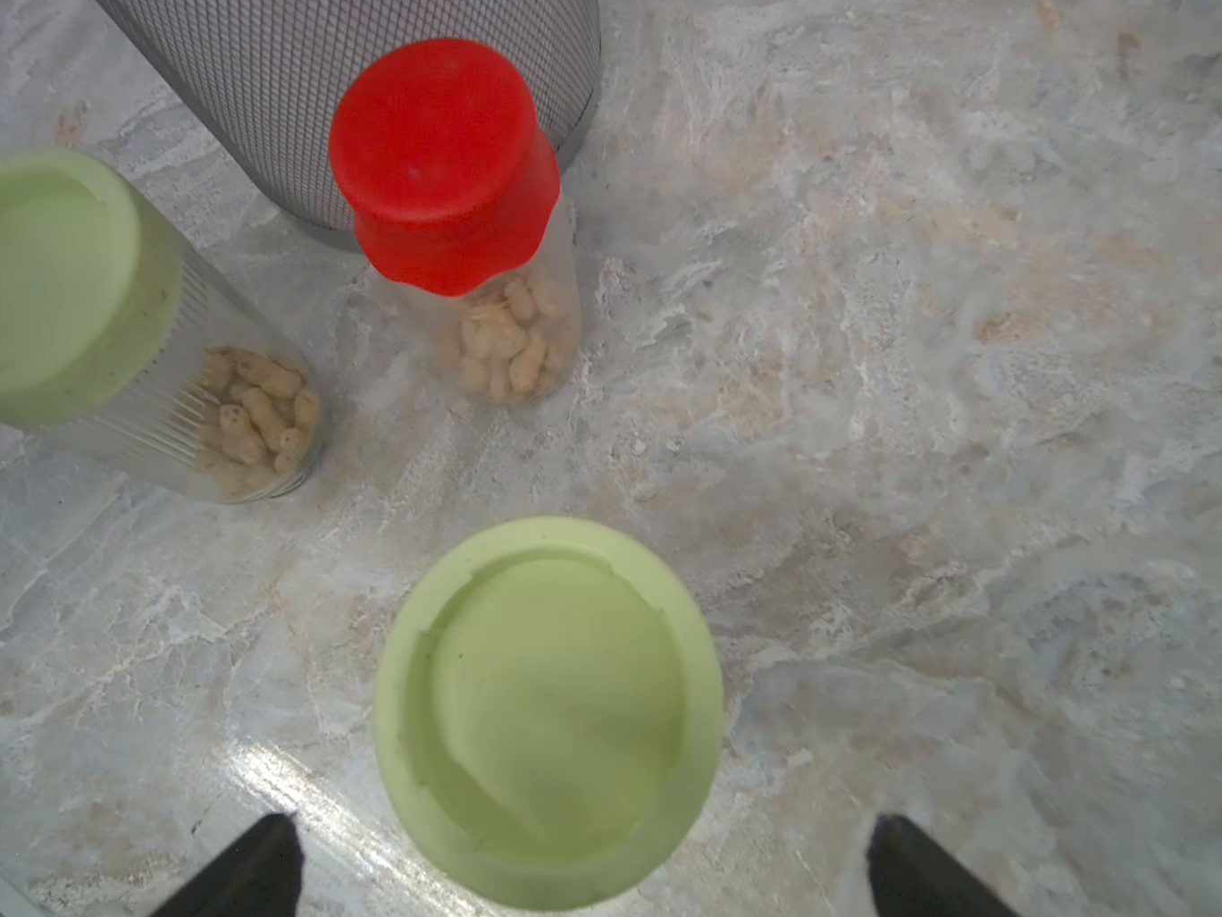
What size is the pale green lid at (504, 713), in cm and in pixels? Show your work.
True span: about 7.8 cm
Opposite edges: (373, 713), (723, 713)
Span in the image = 723 - 373 = 350 px
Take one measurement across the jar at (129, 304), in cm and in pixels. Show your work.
True span: about 7.7 cm
Opposite edges: (69, 448), (166, 219)
Span in the image = sqrt((166 - 69)^2 + (448 - 219)^2) = 249 px
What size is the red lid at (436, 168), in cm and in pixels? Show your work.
True span: about 6.1 cm
Opposite edges: (349, 203), (537, 129)
Span in the image = sqrt((537 - 349)^2 + (203 - 129)^2) = 202 px
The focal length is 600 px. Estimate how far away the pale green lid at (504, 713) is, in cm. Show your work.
Depth = focal length * true span / span in the image = 600 * 7.8 / 350 = 13.4 cm
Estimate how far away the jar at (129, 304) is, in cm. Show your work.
Depth = focal length * true span / span in the image = 600 * 7.7 / 249 = 18.6 cm
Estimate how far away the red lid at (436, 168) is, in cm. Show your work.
Depth = focal length * true span / span in the image = 600 * 6.1 / 202 = 18.1 cm
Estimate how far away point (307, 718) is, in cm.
27.2
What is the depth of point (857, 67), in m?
0.336
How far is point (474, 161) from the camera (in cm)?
18.2
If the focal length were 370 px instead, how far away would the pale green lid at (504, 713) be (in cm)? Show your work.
Depth = focal length * true span / span in the image = 370 * 7.8 / 350 = 8.2 cm
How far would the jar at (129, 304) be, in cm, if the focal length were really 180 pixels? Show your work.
Depth = focal length * true span / span in the image = 180 * 7.7 / 249 = 5.6 cm
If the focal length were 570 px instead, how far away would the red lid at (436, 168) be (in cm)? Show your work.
Depth = focal length * true span / span in the image = 570 * 6.1 / 202 = 17.2 cm
